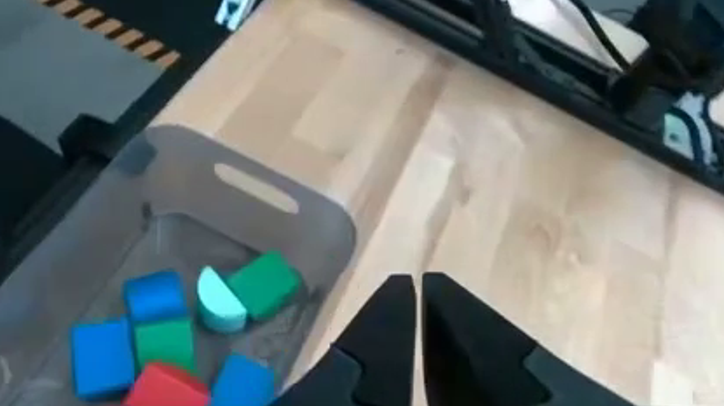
[request] Does the green block at (262, 283) measure wider than 3 in across?
[reply] No
[request] depth of the blue block at (103, 366)
Roughly is fine.
[reply] It's about 12 in away.
[request] Which object, the green block at (262, 283) or the red block at (170, 392), has more distance to the camera?
[reply] The more distant is the green block.
[request] Please give distance of the blue block at (103, 366) from the green block at (262, 283). Roughly is fine.
[reply] Straight line: 4 in.
